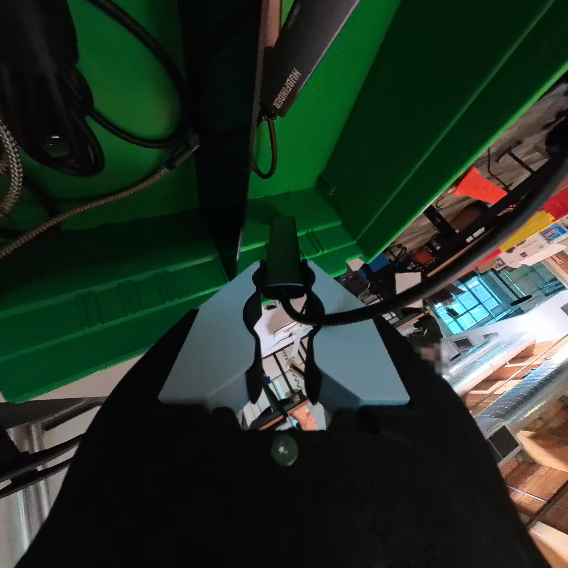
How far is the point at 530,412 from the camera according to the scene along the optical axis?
3.057 m

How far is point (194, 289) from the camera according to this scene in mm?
178

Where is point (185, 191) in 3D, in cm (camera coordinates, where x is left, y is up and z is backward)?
(7.7, 7.2, -18.7)

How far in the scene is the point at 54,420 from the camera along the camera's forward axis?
2967 mm

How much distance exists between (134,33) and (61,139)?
2.26 inches

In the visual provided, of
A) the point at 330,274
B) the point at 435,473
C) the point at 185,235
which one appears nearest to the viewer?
the point at 435,473

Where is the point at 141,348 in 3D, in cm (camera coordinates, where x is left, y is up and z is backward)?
(9.3, -4.2, -15.5)

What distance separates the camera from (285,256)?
0.454 feet

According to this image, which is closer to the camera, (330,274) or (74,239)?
(74,239)

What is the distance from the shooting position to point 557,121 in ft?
7.451

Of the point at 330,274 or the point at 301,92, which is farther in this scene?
the point at 330,274

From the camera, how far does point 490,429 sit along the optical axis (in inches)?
112.50

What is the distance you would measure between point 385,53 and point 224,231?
16.5cm

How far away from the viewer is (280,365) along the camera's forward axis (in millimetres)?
4164

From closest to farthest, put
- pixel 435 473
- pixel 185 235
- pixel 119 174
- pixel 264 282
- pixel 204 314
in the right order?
pixel 435 473 < pixel 204 314 < pixel 264 282 < pixel 119 174 < pixel 185 235

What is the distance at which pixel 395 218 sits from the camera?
205 mm

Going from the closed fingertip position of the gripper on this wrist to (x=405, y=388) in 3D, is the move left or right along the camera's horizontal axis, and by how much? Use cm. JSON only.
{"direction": "right", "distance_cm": 3.4}

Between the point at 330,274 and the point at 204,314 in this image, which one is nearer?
the point at 204,314

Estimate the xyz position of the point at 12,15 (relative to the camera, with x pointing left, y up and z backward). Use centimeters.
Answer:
(7.2, 7.2, -6.4)

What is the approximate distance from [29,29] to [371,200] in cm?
21.1

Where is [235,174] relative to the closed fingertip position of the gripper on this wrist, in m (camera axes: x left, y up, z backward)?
(0.023, 0.037, 0.040)

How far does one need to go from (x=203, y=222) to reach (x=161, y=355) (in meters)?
0.153

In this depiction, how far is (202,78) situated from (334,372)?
13.6 cm

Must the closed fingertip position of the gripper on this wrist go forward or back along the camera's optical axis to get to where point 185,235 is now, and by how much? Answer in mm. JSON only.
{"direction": "forward", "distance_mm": 41}

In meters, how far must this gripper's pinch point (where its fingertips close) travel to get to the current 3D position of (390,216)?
0.117

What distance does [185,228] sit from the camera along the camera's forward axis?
197 mm

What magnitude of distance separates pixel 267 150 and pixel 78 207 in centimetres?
13.7
